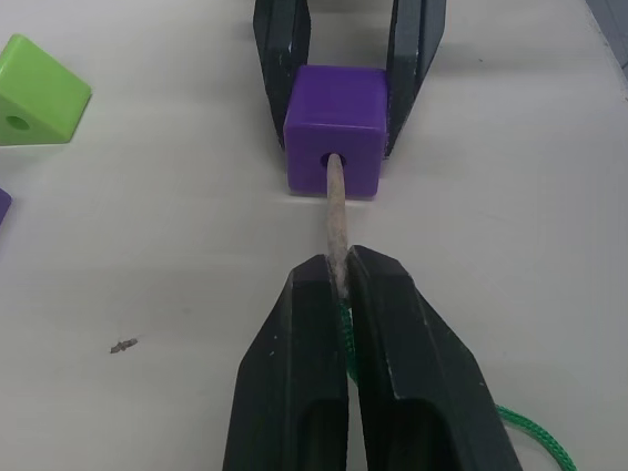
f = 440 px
How much distance separates the camera from point column 364, row 184?
(a) 10 inches
(b) 5 inches
(c) 21 inches
(b)
Between point column 580, row 422 and point column 237, row 180, what's the distance?
(a) 8 inches
(b) 15 inches
(c) 4 inches
(c)
How far into the scene is the purple cube at column 334, row 128, counting from the camera?
(a) 8 inches
(b) 5 inches
(c) 20 inches
(d) 12 inches
(b)
Going by depth from the camera, is point column 580, row 422 the nearer one relative to point column 1, row 203?
(a) Yes
(b) No
(a)
Please report the distance between the lens and point column 390, row 309. Report lengths in inches. A rough figure will do.
3 inches
